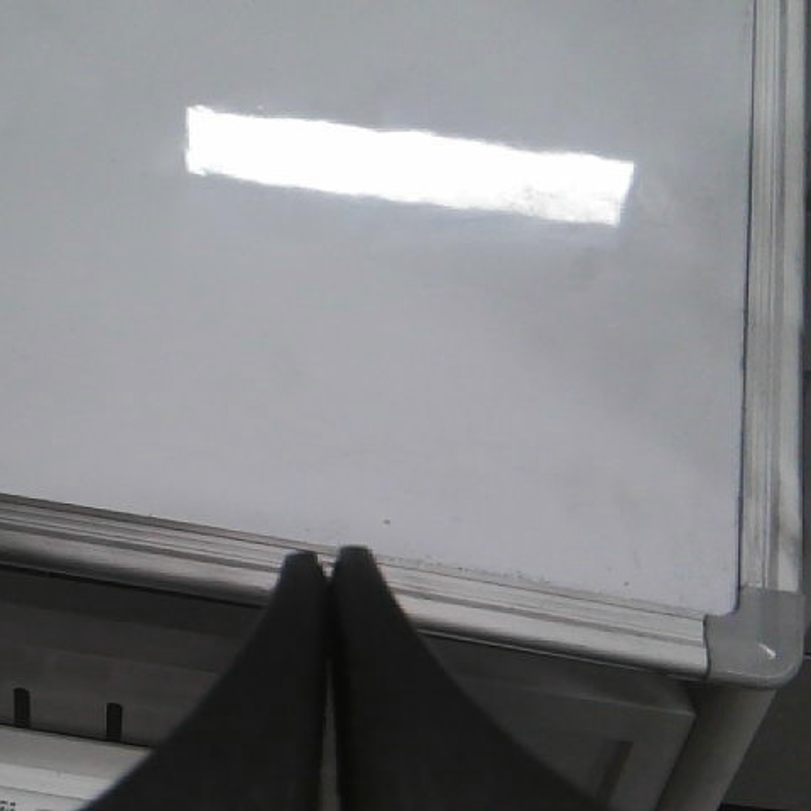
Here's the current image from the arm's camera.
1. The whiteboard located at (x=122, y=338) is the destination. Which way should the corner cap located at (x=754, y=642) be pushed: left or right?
left
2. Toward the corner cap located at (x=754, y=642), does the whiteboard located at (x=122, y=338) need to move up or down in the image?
down
